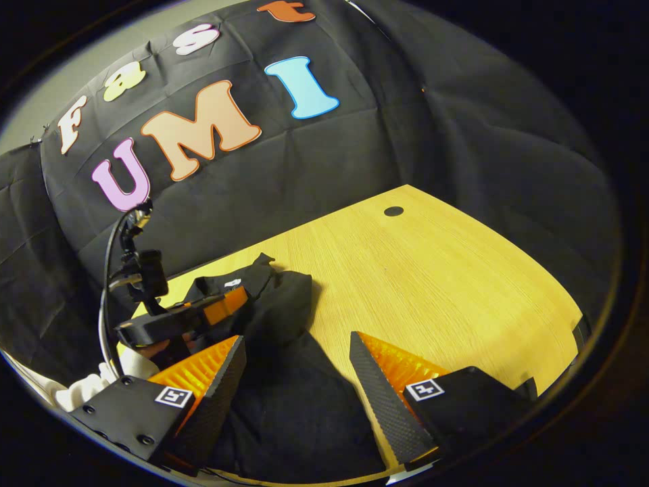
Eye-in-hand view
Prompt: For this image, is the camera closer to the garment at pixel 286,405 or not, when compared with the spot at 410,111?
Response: yes

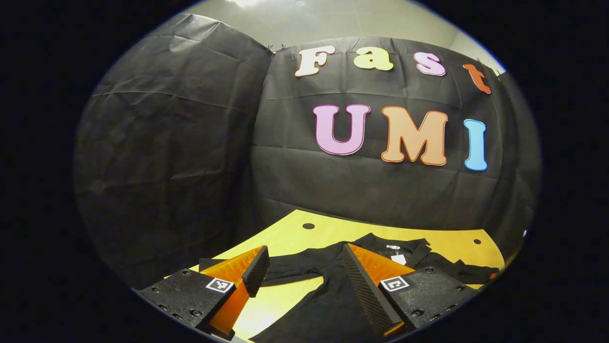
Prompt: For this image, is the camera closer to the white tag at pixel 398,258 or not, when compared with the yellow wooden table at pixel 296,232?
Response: yes

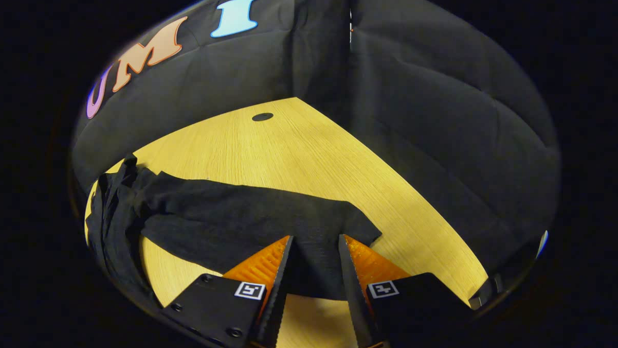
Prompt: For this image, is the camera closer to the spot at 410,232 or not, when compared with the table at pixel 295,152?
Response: yes

